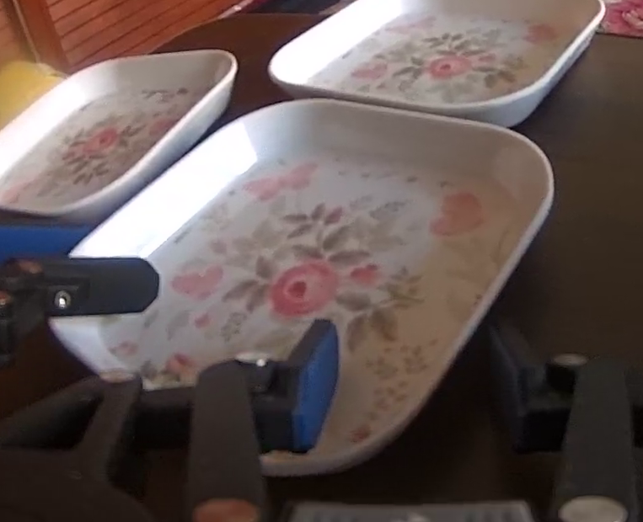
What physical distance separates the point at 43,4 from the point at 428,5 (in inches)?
26.15

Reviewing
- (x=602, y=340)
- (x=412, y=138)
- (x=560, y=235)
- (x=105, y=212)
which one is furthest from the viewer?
(x=105, y=212)

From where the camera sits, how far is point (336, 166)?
0.250 metres

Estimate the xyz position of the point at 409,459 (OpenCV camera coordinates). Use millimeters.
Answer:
(21, 51, 153)

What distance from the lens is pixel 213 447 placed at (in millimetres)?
76

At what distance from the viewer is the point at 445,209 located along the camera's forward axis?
0.212m

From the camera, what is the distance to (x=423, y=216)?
214 millimetres

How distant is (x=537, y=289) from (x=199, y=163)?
0.469 ft

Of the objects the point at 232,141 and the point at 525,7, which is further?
the point at 525,7

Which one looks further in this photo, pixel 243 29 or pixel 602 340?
pixel 243 29

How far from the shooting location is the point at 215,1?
103.6cm

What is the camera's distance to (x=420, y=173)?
0.755 feet

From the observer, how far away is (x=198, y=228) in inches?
9.63

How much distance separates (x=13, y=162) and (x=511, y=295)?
0.299 metres

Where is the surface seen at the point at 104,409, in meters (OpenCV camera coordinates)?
(-0.032, 0.022, 0.085)

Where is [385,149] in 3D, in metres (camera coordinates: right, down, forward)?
(0.025, -0.043, 0.239)

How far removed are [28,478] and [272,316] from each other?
135 millimetres

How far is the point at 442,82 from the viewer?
0.288 m

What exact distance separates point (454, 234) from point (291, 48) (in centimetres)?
16.4

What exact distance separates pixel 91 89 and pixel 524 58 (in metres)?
0.272

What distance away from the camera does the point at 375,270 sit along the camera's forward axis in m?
0.200

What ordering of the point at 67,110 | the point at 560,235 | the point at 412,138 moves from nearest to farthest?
the point at 560,235 → the point at 412,138 → the point at 67,110

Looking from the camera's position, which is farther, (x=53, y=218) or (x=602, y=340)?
(x=53, y=218)
